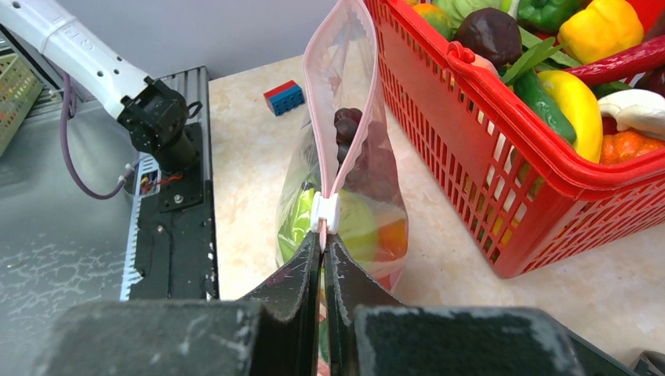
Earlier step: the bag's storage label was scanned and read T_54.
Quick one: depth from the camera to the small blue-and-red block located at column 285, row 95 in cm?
62.1

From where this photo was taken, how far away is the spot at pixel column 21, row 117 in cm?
73.5

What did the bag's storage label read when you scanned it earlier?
T_54

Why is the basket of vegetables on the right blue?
The basket of vegetables isn't blue; it's red.

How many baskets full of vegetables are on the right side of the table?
One

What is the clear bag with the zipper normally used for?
Storing items such as food

